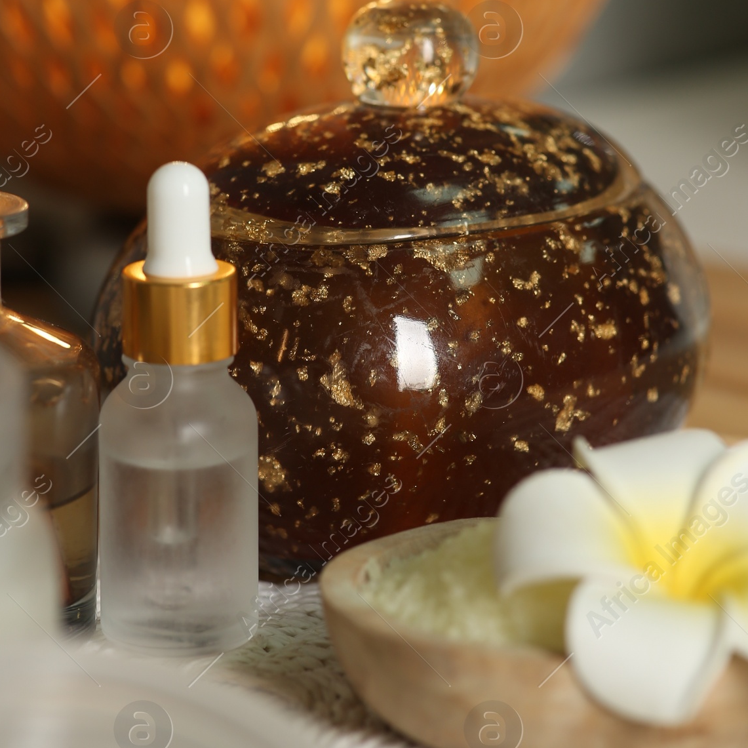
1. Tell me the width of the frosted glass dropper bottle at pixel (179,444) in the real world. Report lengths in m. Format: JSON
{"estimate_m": 0.030}
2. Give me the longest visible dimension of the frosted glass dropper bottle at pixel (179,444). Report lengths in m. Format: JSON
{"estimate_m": 0.097}
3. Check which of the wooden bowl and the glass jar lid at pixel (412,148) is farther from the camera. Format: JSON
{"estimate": "glass jar lid"}
